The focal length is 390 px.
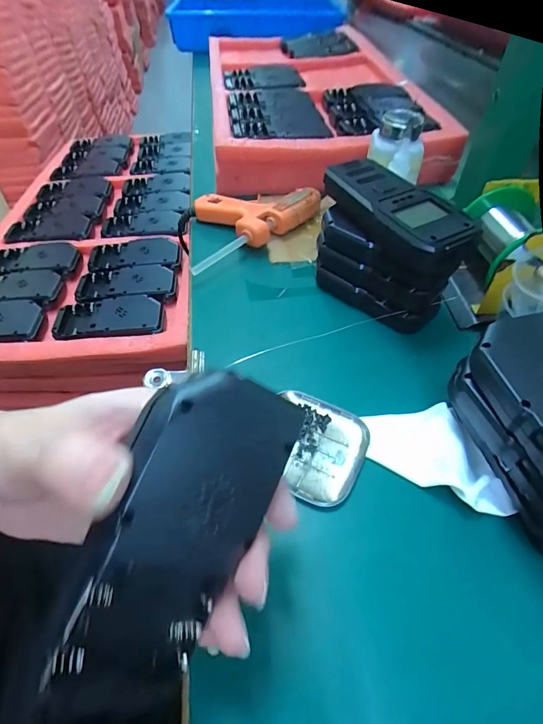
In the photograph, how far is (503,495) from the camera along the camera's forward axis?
0.231m

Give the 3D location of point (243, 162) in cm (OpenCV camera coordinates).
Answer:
(-3.3, -23.5, 45.9)

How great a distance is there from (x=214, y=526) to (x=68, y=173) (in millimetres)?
746

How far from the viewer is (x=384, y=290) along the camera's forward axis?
32.9 cm

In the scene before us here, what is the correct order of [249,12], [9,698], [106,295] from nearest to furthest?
[9,698] → [106,295] → [249,12]

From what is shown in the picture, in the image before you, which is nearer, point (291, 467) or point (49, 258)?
point (291, 467)

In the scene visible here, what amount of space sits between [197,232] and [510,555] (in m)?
0.405

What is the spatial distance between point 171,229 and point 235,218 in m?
0.164

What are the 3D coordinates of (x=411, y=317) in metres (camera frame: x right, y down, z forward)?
(0.116, -0.037, 0.323)

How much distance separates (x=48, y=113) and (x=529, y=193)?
1.680 meters

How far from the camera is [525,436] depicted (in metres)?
0.191

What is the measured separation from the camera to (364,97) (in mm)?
563

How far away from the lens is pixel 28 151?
1315 millimetres

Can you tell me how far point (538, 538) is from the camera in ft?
0.699

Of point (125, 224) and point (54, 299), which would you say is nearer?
point (54, 299)

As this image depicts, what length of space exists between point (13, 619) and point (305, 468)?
0.225 meters

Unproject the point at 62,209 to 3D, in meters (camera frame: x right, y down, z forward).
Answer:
(-0.322, -0.235, 0.600)

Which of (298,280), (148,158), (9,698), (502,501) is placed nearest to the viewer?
(502,501)

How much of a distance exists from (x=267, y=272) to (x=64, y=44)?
2.049m

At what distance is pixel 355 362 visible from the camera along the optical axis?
32.8 centimetres

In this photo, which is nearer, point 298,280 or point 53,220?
point 298,280

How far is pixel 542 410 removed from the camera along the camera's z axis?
0.187m

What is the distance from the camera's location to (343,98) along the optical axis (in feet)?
1.879
